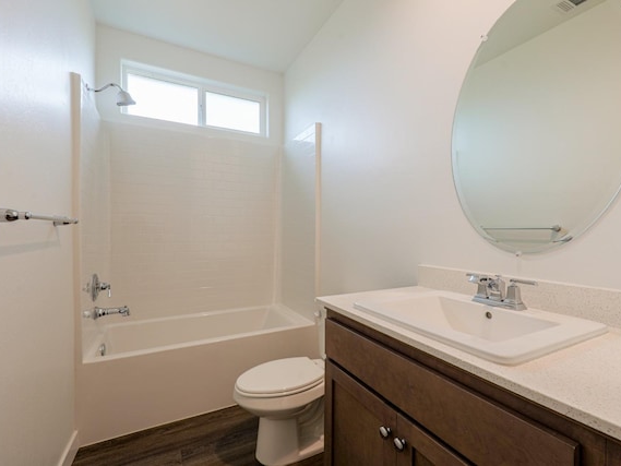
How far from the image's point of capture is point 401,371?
79 cm

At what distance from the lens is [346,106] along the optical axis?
200 cm

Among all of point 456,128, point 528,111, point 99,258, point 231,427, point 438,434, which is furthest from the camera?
point 99,258

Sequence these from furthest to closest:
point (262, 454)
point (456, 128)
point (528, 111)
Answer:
point (262, 454), point (456, 128), point (528, 111)

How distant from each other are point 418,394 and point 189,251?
2.45m

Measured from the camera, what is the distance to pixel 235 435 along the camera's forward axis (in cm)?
175

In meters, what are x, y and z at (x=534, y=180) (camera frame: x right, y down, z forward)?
(0.78, -0.18, 1.00)

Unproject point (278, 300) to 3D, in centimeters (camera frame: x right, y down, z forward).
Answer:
(-32, 69, 306)

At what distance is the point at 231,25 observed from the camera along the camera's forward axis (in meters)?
2.36

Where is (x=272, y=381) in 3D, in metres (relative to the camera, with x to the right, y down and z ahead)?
(-0.19, 0.75, 1.51)

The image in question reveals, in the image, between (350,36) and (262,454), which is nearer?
(262,454)

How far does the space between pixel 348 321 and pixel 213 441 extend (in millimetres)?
1289

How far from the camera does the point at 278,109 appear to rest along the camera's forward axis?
123 inches

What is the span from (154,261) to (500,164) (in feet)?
8.62

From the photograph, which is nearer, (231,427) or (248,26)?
(231,427)

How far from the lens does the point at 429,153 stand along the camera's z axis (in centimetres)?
136

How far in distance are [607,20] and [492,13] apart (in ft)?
1.23

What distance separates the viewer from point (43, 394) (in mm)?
1251

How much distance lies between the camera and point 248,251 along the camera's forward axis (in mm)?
2992

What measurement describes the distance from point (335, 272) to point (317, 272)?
24cm

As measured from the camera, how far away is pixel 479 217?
45.4 inches

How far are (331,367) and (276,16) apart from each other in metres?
2.41

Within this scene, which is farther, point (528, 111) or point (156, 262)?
point (156, 262)
